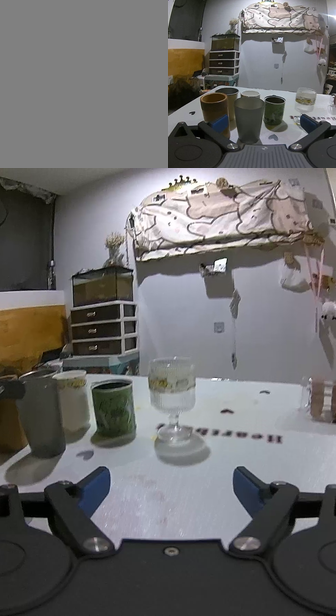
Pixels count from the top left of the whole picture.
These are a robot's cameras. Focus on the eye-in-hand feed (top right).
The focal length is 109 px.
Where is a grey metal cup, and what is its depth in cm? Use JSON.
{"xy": [248, 118], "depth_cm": 23.3}
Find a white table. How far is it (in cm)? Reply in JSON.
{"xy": [299, 135], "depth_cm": 30.3}
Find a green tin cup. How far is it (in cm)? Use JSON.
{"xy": [273, 109], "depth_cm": 33.9}
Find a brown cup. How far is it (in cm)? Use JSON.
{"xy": [213, 107], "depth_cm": 22.1}
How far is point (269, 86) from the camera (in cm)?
134.5
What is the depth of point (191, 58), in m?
1.052
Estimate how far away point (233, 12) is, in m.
1.116
